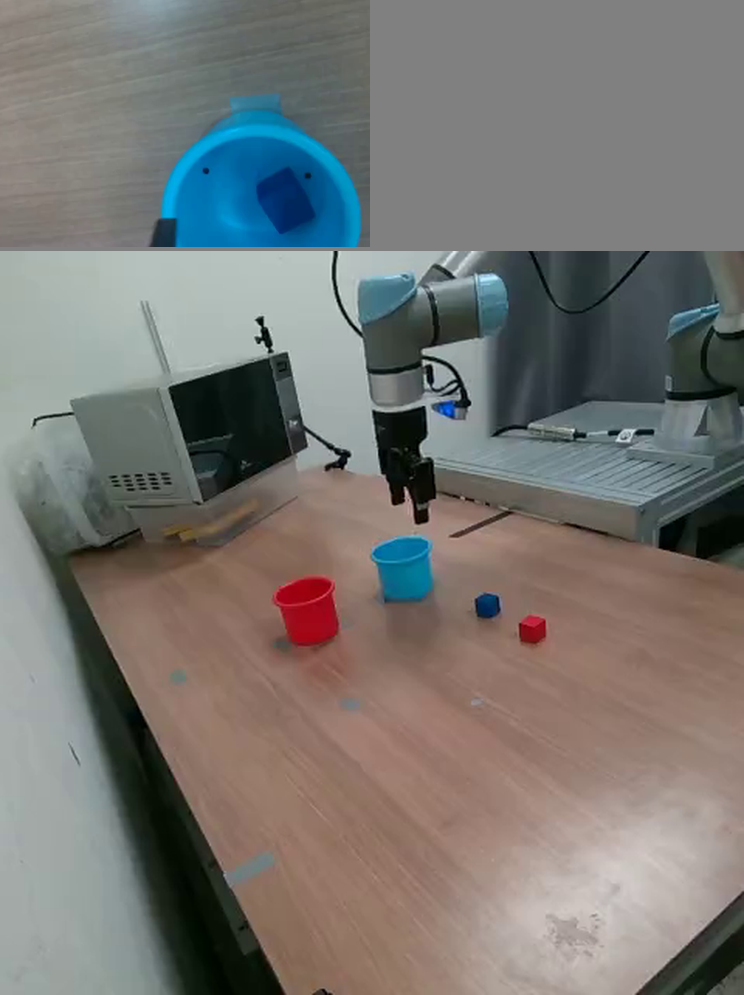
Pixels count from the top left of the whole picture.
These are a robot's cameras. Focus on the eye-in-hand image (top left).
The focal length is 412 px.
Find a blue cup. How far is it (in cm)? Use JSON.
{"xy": [195, 179], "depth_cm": 26.9}
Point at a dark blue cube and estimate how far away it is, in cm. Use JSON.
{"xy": [283, 200], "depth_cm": 24.8}
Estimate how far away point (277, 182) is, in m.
0.260
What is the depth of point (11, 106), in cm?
29.5
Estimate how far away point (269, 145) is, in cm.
27.4
